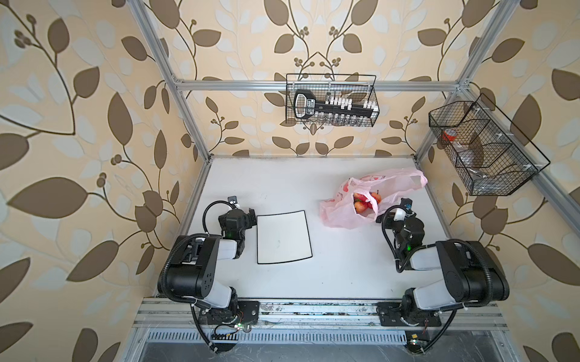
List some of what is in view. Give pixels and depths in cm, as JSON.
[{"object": "pink plastic bag", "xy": [364, 196], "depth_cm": 63.3}, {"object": "black test tube rack", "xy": [306, 106], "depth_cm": 86.5}, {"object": "clear bottle red cap", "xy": [463, 153], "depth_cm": 71.4}, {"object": "white square plate black rim", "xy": [278, 240], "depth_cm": 91.2}]
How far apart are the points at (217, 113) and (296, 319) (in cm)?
92.7
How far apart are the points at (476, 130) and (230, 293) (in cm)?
100.8
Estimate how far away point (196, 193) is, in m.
1.130
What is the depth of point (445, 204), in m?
1.063
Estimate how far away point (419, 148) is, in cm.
121.1
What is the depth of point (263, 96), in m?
0.993
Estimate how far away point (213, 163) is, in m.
1.211
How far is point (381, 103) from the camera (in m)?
1.007
